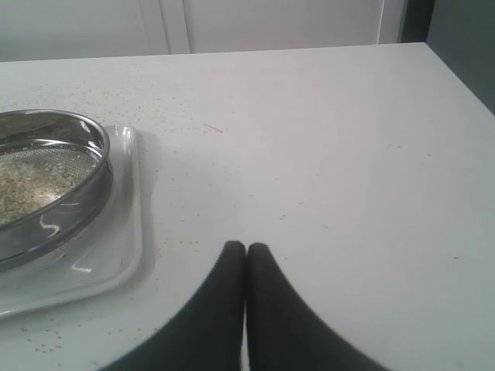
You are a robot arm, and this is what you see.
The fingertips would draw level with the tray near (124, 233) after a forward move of 20.7cm.
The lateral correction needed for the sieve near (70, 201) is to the left.
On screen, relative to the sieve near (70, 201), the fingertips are lower.
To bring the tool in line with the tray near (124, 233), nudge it left.
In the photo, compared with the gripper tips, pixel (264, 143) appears higher.
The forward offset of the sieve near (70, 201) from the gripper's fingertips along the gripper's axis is 19.0cm.
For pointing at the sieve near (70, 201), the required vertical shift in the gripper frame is down.
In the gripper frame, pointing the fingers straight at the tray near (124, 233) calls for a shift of 10.8cm left and 10.4cm down.
